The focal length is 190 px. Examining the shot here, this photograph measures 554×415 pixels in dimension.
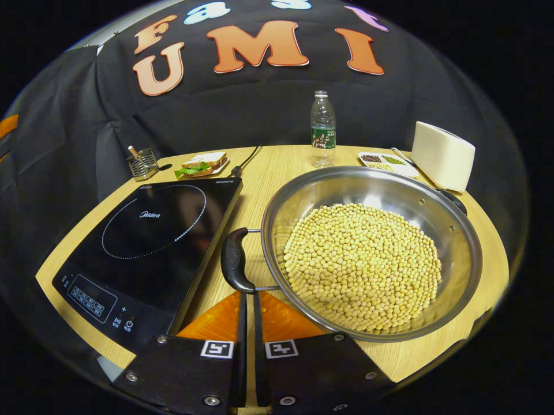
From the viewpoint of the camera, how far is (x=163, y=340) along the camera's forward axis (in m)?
0.05

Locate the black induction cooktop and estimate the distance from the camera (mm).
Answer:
(149, 230), 205 mm

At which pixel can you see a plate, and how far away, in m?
(221, 167), 0.460 m

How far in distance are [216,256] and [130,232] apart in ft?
0.45

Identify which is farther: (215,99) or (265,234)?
(215,99)

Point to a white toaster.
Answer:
[443, 155]

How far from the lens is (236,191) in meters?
0.28

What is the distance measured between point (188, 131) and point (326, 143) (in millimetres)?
588

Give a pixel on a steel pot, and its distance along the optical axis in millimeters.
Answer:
(339, 180), 279 millimeters

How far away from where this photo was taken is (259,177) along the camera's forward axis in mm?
428

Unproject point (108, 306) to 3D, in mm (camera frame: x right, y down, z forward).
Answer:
(-172, 121, 103)

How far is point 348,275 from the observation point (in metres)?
0.18

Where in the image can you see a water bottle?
[322,127]

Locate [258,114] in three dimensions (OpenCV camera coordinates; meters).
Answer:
(-0.056, -0.400, 0.618)

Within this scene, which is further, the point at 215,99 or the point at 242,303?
the point at 215,99

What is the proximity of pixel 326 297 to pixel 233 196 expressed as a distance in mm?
203

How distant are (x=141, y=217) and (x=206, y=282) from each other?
158 millimetres

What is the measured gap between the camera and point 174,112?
1.956 feet

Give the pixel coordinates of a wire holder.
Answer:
(142,163)

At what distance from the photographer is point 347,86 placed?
520 mm

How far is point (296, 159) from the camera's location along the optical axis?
0.52 meters

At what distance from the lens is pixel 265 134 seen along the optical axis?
671 mm

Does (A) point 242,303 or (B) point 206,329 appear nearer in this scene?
(B) point 206,329
